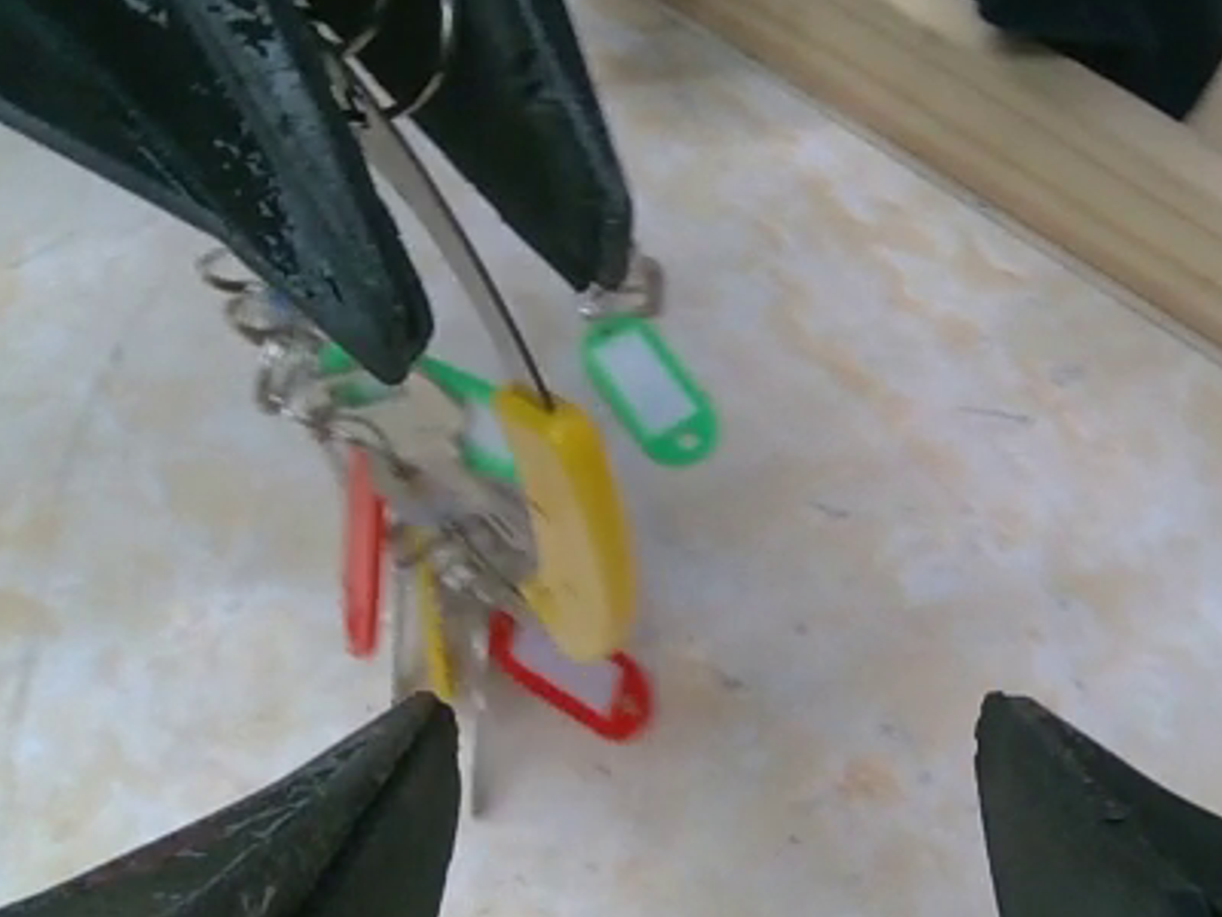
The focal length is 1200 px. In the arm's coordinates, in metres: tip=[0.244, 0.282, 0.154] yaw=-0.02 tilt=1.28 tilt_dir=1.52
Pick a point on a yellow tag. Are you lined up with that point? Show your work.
Yellow tag: at (578, 594)
Where the gripper would land, going straight down: (674, 887)
Error right in the image ≈ -0.018 m
Error up in the image ≈ 0.016 m
Image right, in the arm's axes = (cos(yaw), sin(yaw)) = (cos(-0.02), sin(-0.02)) = (1.000, -0.020)
Image up, in the arm's axes = (-sin(yaw), cos(yaw)) = (0.020, 1.000)
Move = error right * image right + error up * image up = -0.018 * (1.000, -0.020) + 0.016 * (0.020, 1.000) = (-0.018, 0.016) m
Goal = tip + move = (0.244, 0.282) + (-0.018, 0.016) = (0.226, 0.298) m
Length of the move = sqrt((-0.018)^2 + 0.016^2) = 0.024 m
Lined up (within 0.02 m)? 0.024 >= 0.02, so no
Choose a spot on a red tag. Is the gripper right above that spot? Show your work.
Red tag: at (606, 695)
Where the gripper would land, going straight down: (674, 887)
Error right in the image ≈ -0.017 m
Error up in the image ≈ 0.045 m
Image right, in the arm's axes = (cos(yaw), sin(yaw)) = (cos(-0.02), sin(-0.02)) = (1.000, -0.020)
Image up, in the arm's axes = (-sin(yaw), cos(yaw)) = (0.020, 1.000)
Move = error right * image right + error up * image up = -0.017 * (1.000, -0.020) + 0.045 * (0.020, 1.000) = (-0.016, 0.045) m
Goal = tip + move = (0.244, 0.282) + (-0.016, 0.045) = (0.228, 0.327) m
Length of the move = sqrt((-0.016)^2 + 0.045^2) = 0.048 m
Lined up (within 0.02 m)? 0.048 >= 0.02, so no
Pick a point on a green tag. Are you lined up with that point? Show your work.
Green tag: at (630, 365)
Where the gripper would land, going straight down: (674, 887)
Error right in the image ≈ -0.015 m
Error up in the image ≈ 0.137 m
Image right, in the arm's axes = (cos(yaw), sin(yaw)) = (cos(-0.02), sin(-0.02)) = (1.000, -0.020)
Image up, in the arm's axes = (-sin(yaw), cos(yaw)) = (0.020, 1.000)
Move = error right * image right + error up * image up = -0.015 * (1.000, -0.020) + 0.137 * (0.020, 1.000) = (-0.012, 0.137) m
Goal = tip + move = (0.244, 0.282) + (-0.012, 0.137) = (0.232, 0.419) m
Length of the move = sqrt((-0.012)^2 + 0.137^2) = 0.138 m
Lined up (within 0.02 m)? 0.138 >= 0.02, so no
